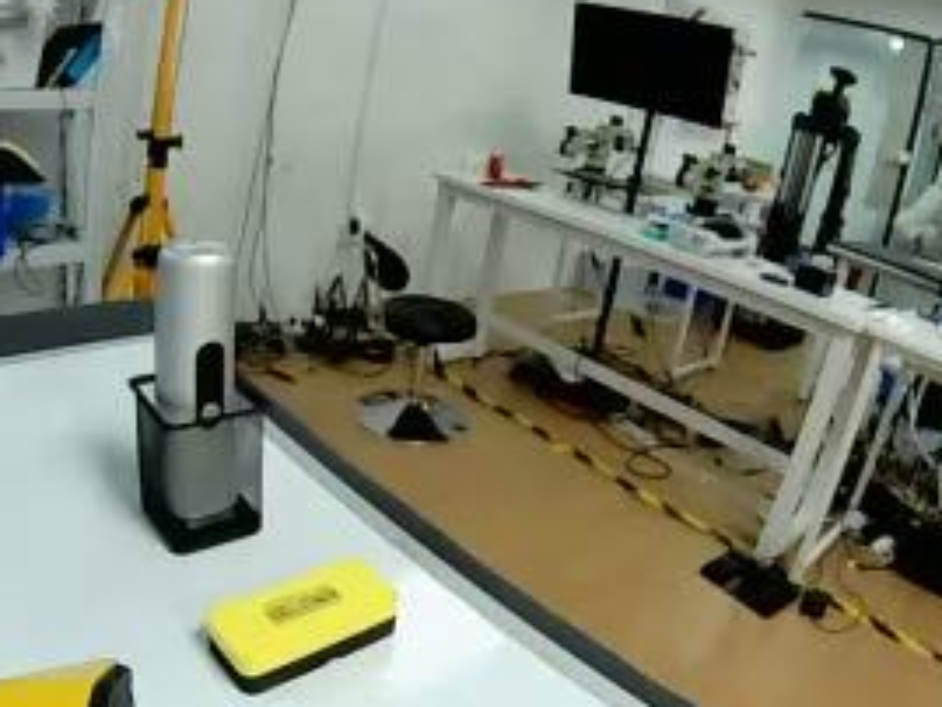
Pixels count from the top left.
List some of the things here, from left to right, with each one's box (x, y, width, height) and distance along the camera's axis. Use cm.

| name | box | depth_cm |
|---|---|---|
| black mesh pen holder | [130, 374, 133, 179] | 42.6 |
| yellow whiteboard eraser | [207, 560, 192, 133] | 35.7 |
| black stool | [357, 294, 119, 150] | 218.4 |
| black monitor | [571, 0, 164, 126] | 235.9 |

